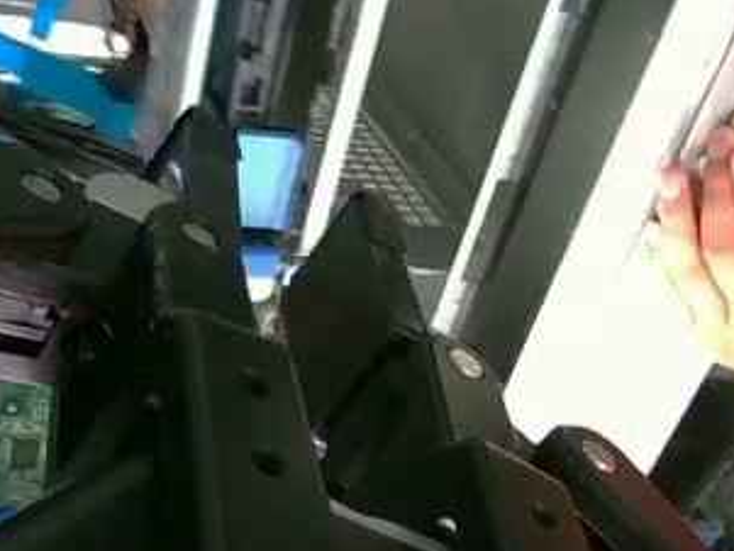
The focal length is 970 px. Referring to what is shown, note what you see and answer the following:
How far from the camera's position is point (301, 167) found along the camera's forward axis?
24.7cm

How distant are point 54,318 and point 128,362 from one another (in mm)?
13

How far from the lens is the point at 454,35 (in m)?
0.317

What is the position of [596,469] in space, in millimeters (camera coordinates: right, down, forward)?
(27, 23, 122)

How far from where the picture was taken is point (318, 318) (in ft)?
0.488

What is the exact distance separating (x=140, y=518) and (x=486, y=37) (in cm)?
24.3

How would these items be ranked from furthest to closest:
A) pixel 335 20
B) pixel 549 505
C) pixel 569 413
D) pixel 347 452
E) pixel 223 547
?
pixel 569 413, pixel 335 20, pixel 347 452, pixel 549 505, pixel 223 547

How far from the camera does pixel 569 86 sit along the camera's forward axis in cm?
24.1

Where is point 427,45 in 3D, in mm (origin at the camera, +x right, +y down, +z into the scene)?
(20, -79, 336)

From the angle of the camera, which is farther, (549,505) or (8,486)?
(8,486)

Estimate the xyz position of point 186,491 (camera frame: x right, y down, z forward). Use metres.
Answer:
(-0.015, 0.018, 0.078)

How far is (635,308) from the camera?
0.568 m

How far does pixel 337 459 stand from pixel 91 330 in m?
0.039

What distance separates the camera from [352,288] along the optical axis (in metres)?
0.147

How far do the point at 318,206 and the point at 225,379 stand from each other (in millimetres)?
170

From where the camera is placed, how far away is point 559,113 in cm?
24.4

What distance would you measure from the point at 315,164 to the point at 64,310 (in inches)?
5.81

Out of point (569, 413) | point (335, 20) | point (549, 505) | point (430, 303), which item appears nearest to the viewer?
point (549, 505)

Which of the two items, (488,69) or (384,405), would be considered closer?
(384,405)

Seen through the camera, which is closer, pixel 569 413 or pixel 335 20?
pixel 335 20

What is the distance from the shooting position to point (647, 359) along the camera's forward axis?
0.599 metres

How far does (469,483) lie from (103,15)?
0.850 feet

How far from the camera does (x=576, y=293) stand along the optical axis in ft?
1.794
